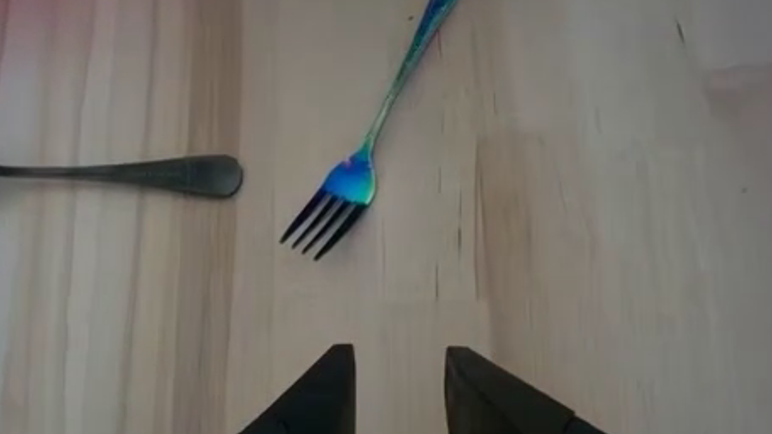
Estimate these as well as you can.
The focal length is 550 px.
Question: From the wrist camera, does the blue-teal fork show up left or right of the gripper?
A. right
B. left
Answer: B.

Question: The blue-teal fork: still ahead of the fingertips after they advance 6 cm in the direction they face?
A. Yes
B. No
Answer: A.

